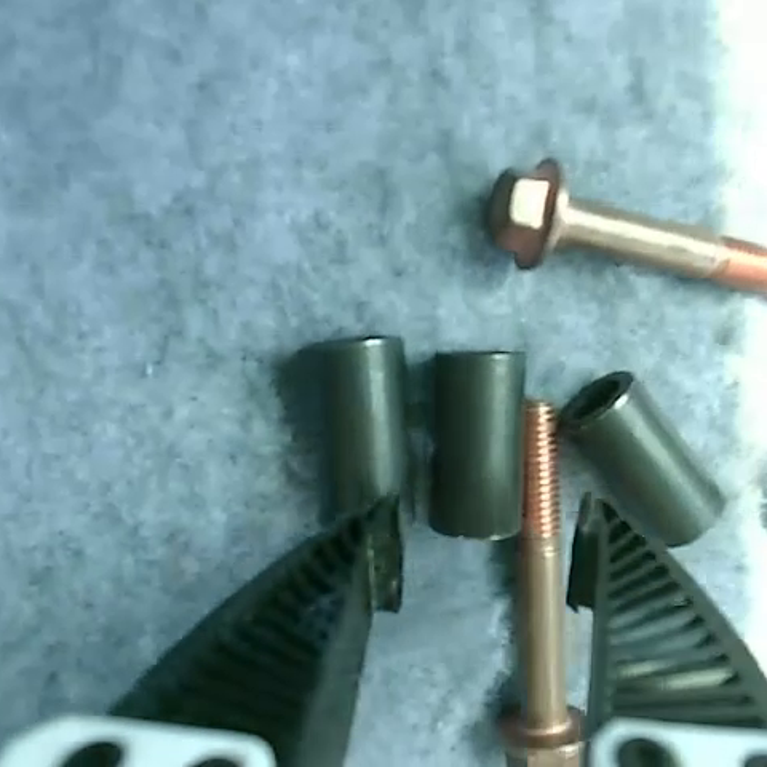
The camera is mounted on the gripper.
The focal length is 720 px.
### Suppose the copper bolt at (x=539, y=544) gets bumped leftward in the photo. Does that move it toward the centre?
yes

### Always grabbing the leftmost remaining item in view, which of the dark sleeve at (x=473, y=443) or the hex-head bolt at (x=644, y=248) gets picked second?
the hex-head bolt

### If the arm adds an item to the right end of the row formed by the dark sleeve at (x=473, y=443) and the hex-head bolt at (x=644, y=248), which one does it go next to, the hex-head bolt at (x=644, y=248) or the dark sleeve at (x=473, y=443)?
the hex-head bolt

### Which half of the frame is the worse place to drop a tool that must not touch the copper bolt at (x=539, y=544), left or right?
right

